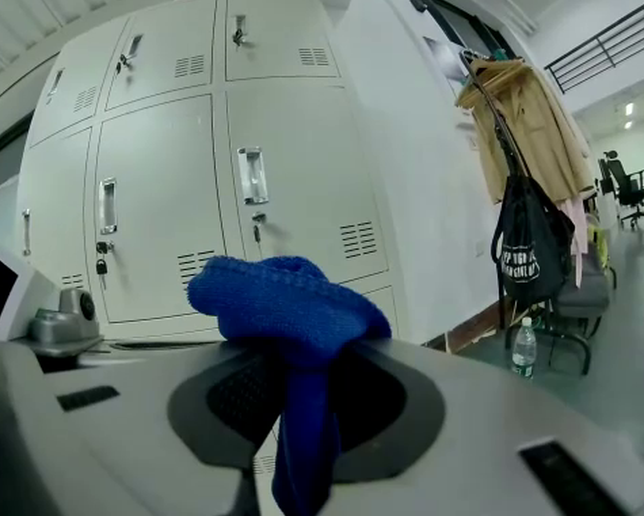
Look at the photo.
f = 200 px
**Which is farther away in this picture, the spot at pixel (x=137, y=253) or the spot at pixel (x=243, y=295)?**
The spot at pixel (x=137, y=253).

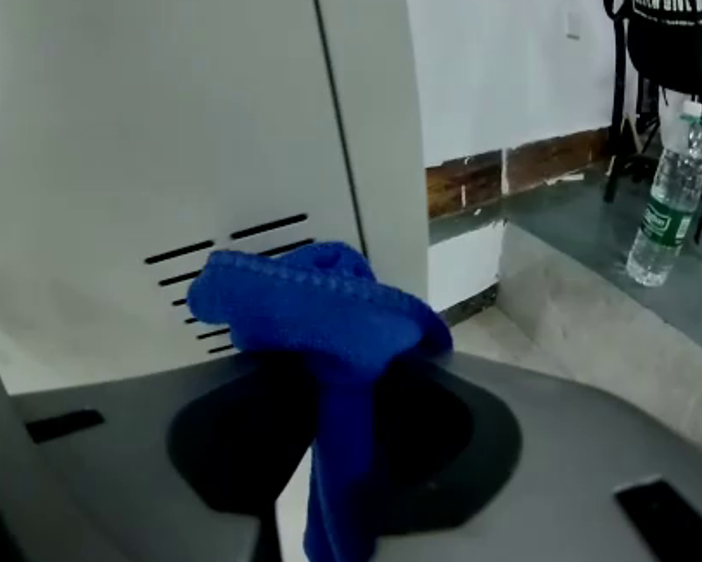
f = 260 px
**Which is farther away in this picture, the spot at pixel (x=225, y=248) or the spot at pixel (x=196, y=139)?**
The spot at pixel (x=225, y=248).

